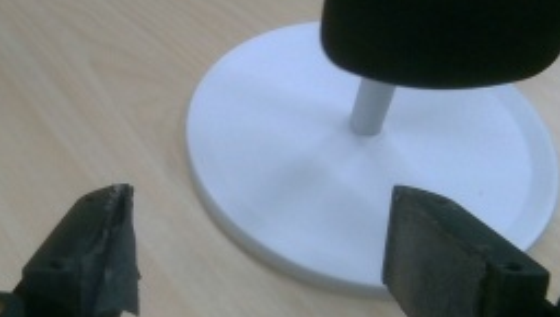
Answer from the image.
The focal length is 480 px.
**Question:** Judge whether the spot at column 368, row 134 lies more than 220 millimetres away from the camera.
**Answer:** Yep.

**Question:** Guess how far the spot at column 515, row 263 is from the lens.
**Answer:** It's 7.5 centimetres away.

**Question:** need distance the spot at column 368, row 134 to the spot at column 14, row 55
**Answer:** Best guess: 24.7 centimetres.

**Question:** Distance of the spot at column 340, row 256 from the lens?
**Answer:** Somewhere near 22.8 centimetres.

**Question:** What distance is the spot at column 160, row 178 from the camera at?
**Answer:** The camera is 26.0 centimetres from the spot at column 160, row 178.

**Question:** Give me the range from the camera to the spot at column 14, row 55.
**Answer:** 31.8 centimetres, roughly.

